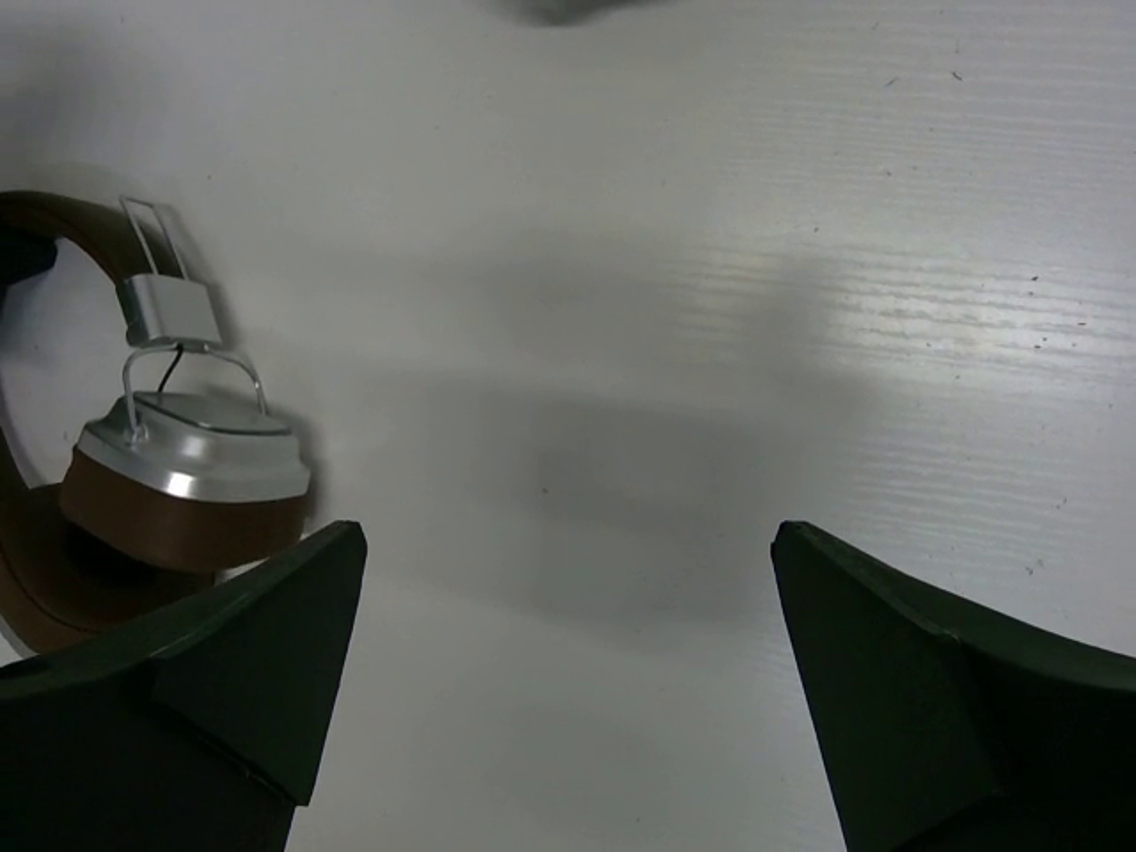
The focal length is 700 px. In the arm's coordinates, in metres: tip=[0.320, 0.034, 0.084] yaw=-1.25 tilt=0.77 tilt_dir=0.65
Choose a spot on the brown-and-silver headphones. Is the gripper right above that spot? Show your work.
Brown-and-silver headphones: at (183, 489)
Spot straight below the gripper: (657, 457)
Gap right in the image: about -0.150 m
Gap up in the image: about -0.008 m
Image right, in the arm's axes = (cos(yaw), sin(yaw)) = (cos(-1.25), sin(-1.25)) = (0.315, -0.949)
Image up, in the arm's axes = (-sin(yaw), cos(yaw)) = (0.949, 0.315)
Move = gap right * image right + gap up * image up = -0.150 * (0.315, -0.949) + (-0.008) * (0.949, 0.315) = (-0.055, 0.140) m
New position = tip + move = (0.320, 0.034) + (-0.055, 0.140) = (0.265, 0.174) m
Distance to move = sqrt((-0.055)^2 + 0.140^2) = 0.150 m
Lined up (within 0.02 m)? 0.150 >= 0.02, so no
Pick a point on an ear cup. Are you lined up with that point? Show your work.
Ear cup: at (68, 586)
Spot straight below the gripper: (657, 457)
Gap right in the image: about -0.234 m
Gap up in the image: about -0.056 m
Image right, in the arm's axes = (cos(yaw), sin(yaw)) = (cos(-1.25), sin(-1.25)) = (0.315, -0.949)
Image up, in the arm's axes = (-sin(yaw), cos(yaw)) = (0.949, 0.315)
Move = gap right * image right + gap up * image up = -0.234 * (0.315, -0.949) + (-0.056) * (0.949, 0.315) = (-0.127, 0.204) m
New position = tip + move = (0.320, 0.034) + (-0.127, 0.204) = (0.193, 0.238) m
Distance to move = sqrt((-0.127)^2 + 0.204^2) = 0.240 m
Lined up (within 0.02 m)? 0.240 >= 0.02, so no
